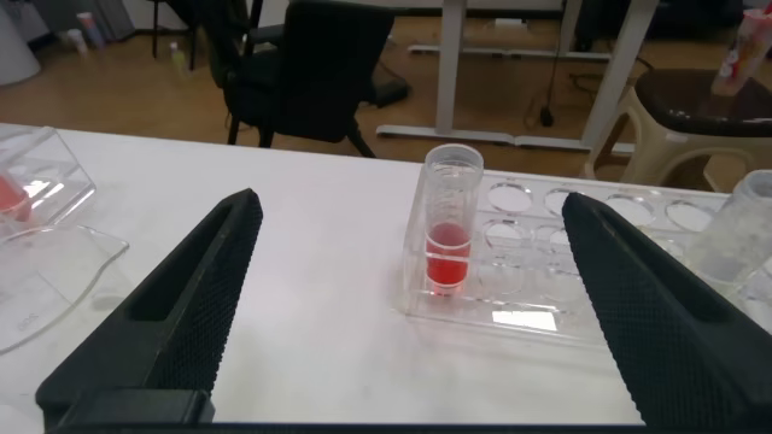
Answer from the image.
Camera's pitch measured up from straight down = 45 deg
